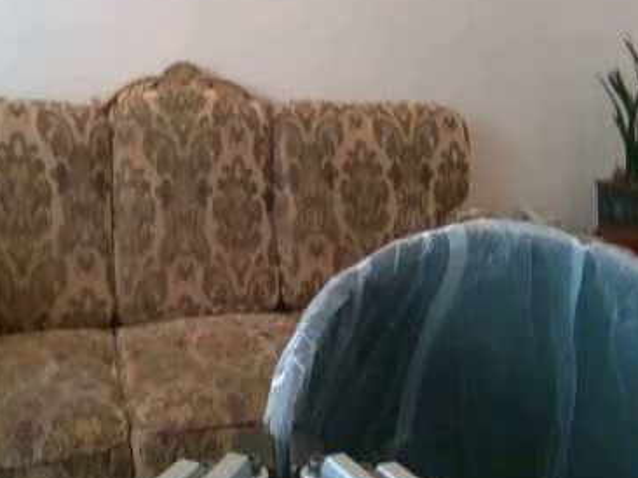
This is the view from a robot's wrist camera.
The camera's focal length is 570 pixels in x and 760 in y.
estimated depth of the point at x=483, y=187 (m) ... 2.6
the point at x=588, y=79 depth from viewpoint (m) ... 2.8
the point at x=462, y=18 depth estimate (m) ... 2.5
